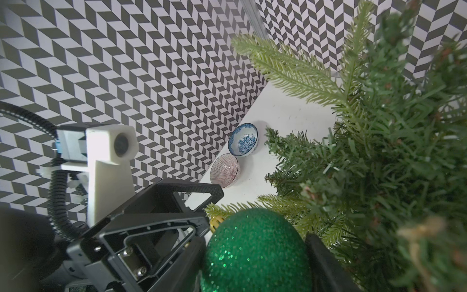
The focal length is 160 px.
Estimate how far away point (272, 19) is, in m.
0.579
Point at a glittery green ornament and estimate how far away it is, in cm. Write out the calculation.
Location: (255, 250)
Edge pixels: (206, 249), (306, 249)
Size in the image = 306 - 206 = 100 px
Physical size ≈ 4.6 cm
Depth = focal length * physical size / size in the image = 160 * 4.6 / 100 = 7.4 cm
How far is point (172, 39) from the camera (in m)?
0.487
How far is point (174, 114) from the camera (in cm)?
57.5
